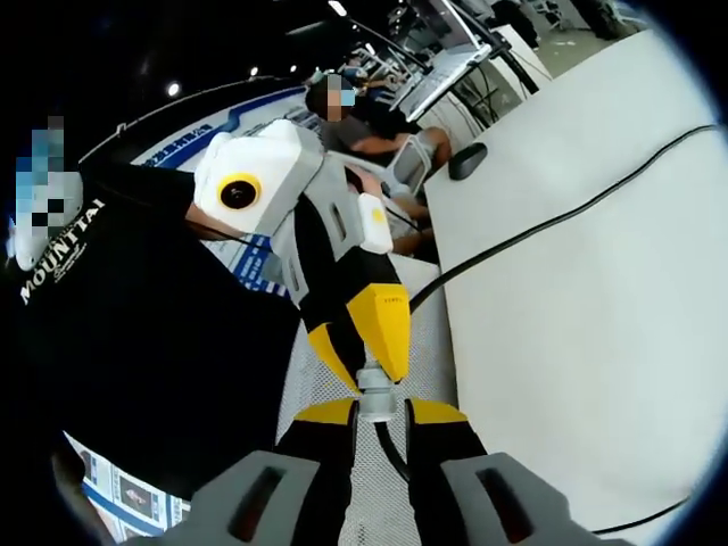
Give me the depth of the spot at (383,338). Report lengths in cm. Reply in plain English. The depth is 10.8 cm.
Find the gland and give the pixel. (375,393)
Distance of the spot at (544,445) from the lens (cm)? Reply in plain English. Roughly 12.7 cm.
